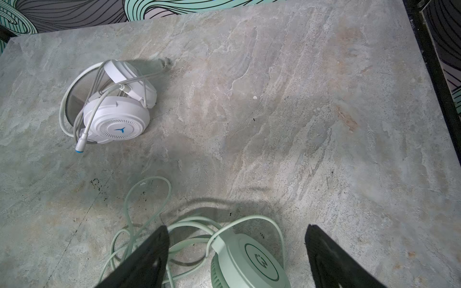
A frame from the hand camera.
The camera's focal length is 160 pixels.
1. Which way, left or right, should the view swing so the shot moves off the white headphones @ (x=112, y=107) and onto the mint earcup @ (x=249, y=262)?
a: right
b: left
a: right
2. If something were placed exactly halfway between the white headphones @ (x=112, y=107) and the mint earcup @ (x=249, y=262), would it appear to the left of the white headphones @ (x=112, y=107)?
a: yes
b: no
b: no
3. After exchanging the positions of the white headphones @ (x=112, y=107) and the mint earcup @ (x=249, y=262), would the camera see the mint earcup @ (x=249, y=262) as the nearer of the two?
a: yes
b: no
b: no
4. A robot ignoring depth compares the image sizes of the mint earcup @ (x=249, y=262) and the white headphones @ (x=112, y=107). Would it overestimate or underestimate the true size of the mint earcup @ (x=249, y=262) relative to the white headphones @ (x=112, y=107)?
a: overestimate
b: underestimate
a: overestimate
